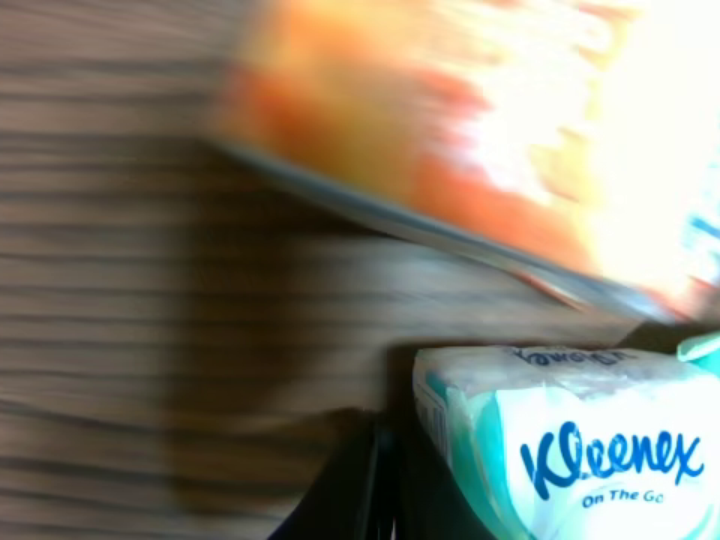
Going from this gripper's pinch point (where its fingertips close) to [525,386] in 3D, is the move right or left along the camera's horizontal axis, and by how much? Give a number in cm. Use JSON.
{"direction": "right", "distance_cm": 2.2}

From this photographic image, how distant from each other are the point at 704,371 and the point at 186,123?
0.11 m

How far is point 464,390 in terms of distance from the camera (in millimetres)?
79

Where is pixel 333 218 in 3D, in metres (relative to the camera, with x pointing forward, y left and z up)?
(0.095, 0.005, 0.010)

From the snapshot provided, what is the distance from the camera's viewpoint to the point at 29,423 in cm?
9.5

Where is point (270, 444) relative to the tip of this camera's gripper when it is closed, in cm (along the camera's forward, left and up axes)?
(0.3, 2.3, -0.1)

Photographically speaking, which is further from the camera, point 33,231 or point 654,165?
point 33,231

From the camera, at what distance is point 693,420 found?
78 mm

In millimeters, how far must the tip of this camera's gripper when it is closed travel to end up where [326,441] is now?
12

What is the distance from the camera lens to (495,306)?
99 millimetres

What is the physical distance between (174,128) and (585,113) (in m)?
0.07

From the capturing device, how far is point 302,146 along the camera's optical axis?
2.52 inches

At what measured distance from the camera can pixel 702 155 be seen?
67 mm

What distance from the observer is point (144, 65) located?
3.58 inches

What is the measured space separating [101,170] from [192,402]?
47 mm

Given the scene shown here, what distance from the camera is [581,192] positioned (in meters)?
0.07

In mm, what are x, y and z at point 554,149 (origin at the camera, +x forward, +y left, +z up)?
(64, -26, 16)

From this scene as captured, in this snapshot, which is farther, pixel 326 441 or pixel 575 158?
pixel 326 441

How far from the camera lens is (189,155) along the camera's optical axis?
0.304 feet

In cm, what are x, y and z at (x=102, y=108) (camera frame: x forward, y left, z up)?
(9.1, 4.7, 2.9)

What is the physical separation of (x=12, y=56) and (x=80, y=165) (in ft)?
0.07

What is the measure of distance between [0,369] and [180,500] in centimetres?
4.1

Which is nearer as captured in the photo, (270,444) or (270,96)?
(270,96)

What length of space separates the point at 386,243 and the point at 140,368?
0.05 m
